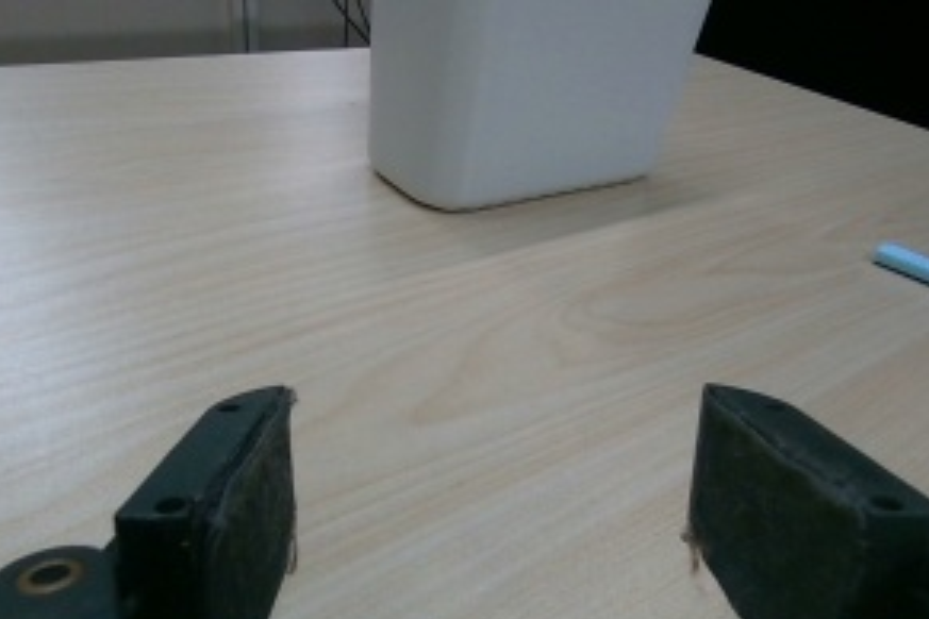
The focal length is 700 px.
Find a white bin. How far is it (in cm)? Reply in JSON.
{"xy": [521, 87], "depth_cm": 26.7}
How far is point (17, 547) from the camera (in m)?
0.142
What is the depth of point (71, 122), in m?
0.321
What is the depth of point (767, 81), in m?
0.557
